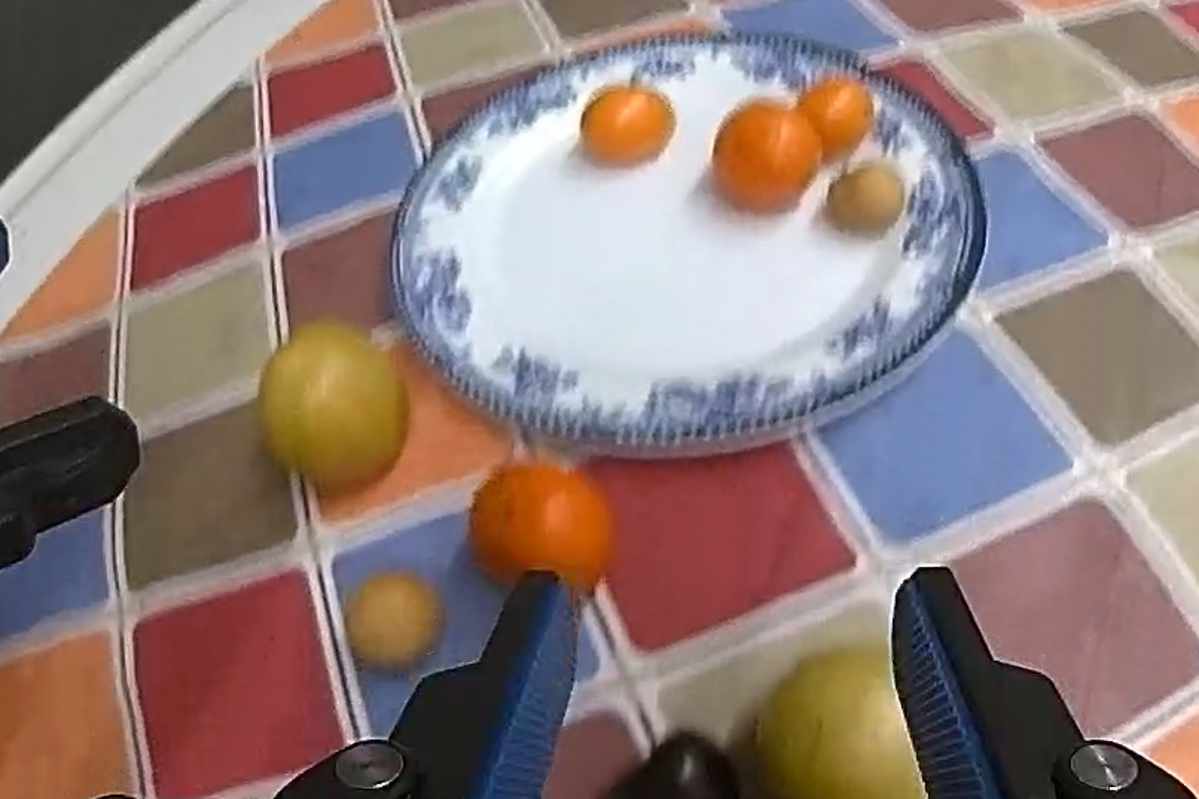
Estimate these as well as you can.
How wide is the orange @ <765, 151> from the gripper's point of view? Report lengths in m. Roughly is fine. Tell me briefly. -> 0.04 m
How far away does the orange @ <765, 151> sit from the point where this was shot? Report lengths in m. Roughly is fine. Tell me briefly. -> Around 0.32 m.
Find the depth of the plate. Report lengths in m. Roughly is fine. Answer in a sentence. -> That's 0.31 m.
